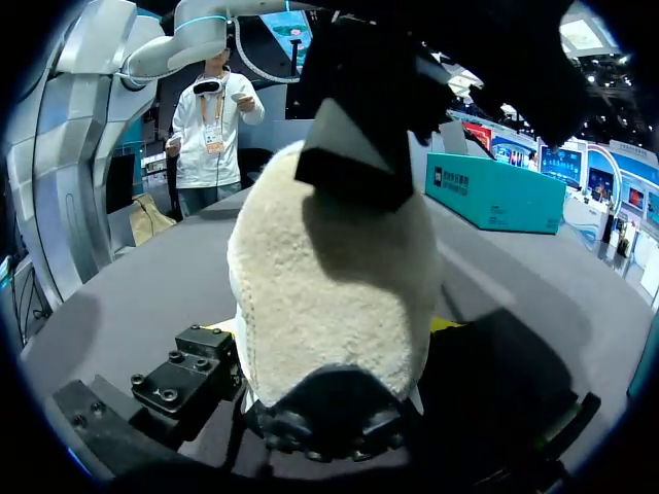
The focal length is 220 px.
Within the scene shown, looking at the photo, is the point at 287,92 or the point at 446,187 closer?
the point at 446,187

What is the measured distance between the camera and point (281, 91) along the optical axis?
2.19 meters

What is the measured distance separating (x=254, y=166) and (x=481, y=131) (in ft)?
15.83

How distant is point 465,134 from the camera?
2214mm

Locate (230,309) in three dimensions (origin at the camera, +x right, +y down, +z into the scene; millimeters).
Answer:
(-88, 61, 163)

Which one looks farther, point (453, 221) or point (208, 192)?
point (208, 192)

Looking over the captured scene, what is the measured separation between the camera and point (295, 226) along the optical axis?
0.06 meters

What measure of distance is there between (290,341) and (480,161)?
45.2 centimetres

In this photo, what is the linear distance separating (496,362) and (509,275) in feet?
0.50

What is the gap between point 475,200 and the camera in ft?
1.23

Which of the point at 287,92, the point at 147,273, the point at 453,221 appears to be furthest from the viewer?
the point at 287,92

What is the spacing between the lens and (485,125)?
365.6 cm

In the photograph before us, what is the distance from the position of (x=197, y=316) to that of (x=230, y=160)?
46.95 inches

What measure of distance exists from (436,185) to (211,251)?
0.59 metres

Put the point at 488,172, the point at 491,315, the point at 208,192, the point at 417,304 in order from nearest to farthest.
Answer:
1. the point at 417,304
2. the point at 491,315
3. the point at 488,172
4. the point at 208,192

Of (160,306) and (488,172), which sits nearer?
(160,306)

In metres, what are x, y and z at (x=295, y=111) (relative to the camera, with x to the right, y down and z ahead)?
(-0.483, -1.549, 2.337)

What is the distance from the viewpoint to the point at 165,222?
4.303ft

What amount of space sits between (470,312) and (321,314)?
0.17m

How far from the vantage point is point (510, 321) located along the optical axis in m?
0.14

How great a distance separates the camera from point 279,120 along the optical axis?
90.89 inches

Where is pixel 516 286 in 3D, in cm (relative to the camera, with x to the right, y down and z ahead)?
(21.0, 5.7, 18.2)

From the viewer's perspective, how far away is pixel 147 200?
1.39 metres
